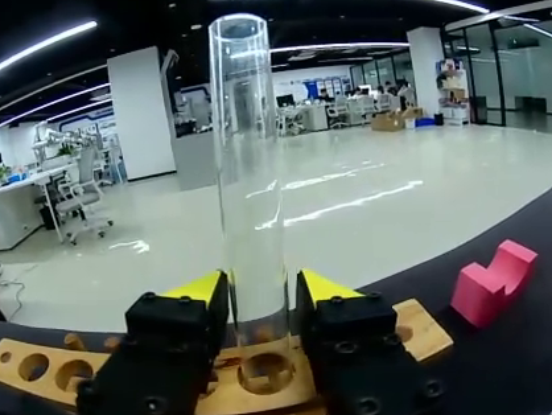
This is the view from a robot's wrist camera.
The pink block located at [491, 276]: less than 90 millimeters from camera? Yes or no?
No
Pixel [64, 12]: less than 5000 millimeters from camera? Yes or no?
Yes
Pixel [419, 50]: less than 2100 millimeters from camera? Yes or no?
No
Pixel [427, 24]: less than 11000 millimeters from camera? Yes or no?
Yes
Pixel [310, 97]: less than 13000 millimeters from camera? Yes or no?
Yes
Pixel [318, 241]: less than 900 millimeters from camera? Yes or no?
No
